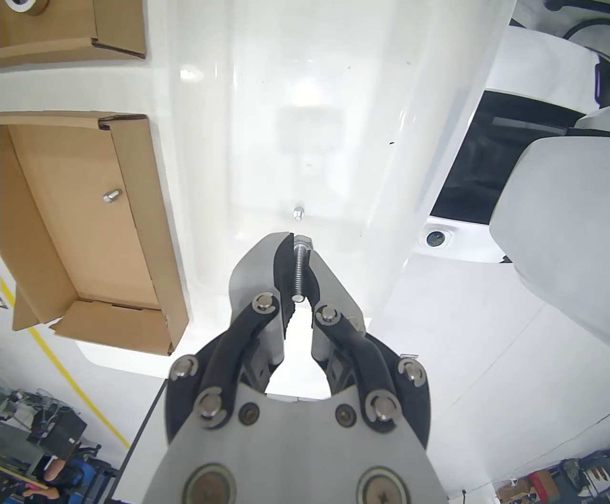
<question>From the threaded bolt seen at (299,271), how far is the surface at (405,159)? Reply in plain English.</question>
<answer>Estimated: 19 centimeters.</answer>
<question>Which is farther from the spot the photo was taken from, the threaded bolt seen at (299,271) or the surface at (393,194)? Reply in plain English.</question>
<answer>That would be the surface at (393,194).</answer>
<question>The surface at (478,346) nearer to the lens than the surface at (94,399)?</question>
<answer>Yes</answer>
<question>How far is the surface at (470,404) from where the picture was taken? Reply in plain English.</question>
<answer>It's about 174 centimeters away.</answer>
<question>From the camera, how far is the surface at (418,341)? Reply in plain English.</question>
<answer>The depth is 135 centimeters.</answer>
